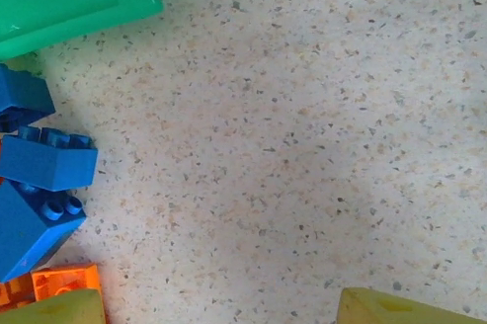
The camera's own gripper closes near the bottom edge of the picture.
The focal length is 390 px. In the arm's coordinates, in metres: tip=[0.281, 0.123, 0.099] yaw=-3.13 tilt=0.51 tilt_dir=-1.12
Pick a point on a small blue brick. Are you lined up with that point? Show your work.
Small blue brick: at (0, 101)
Where the gripper would land: (263, 239)
Gap right in the image ≈ -0.114 m
Gap up in the image ≈ 0.064 m
Image right, in the arm's axes = (cos(yaw), sin(yaw)) = (cos(-3.13), sin(-3.13)) = (-1.000, -0.012)
Image up, in the arm's axes = (-sin(yaw), cos(yaw)) = (0.012, -1.000)
Move = gap right * image right + gap up * image up = -0.114 * (-1.000, -0.012) + 0.064 * (0.012, -1.000) = (0.115, -0.063) m
New position = tip + move = (0.281, 0.123) + (0.115, -0.063) = (0.396, 0.060) m
Distance to move = sqrt(0.115^2 + (-0.063)^2) = 0.131 m
Lined up (within 0.02 m)? 0.131 >= 0.02, so no
